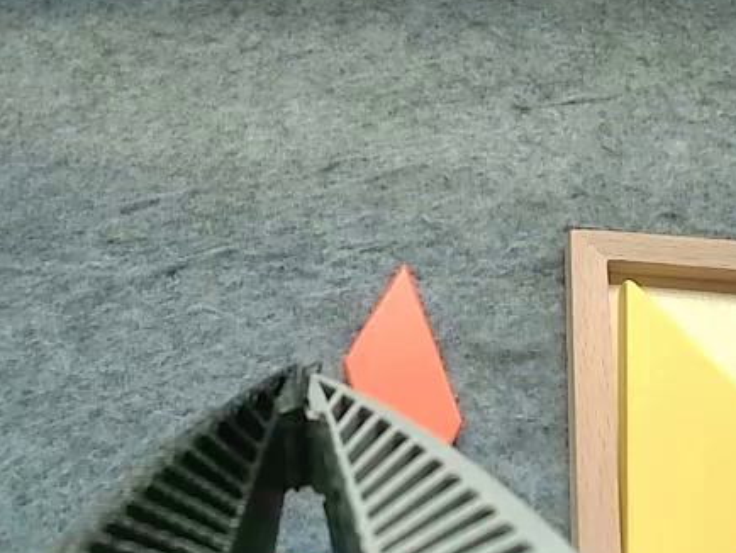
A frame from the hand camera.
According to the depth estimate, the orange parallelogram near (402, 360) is 0.20 m from the camera.
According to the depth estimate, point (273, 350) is 0.21 m from the camera.
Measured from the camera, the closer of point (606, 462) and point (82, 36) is point (606, 462).
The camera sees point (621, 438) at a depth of 0.19 m.
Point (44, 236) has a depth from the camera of 0.23 m.
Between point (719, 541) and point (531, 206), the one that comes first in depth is point (719, 541).
